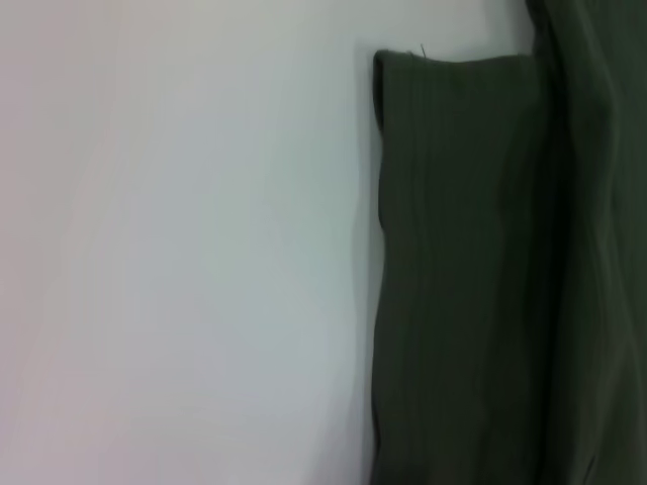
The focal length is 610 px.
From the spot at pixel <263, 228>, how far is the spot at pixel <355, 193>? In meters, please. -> approx 0.04 m
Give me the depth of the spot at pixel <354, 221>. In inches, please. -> 8 in.
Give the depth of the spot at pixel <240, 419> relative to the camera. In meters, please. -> The camera is 0.18 m from the spot at pixel <240, 419>.
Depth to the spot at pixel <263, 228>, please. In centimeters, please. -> It's roughly 20 cm from the lens.
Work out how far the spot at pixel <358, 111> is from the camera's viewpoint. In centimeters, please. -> Its depth is about 22 cm.
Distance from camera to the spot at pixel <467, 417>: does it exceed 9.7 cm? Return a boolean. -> True
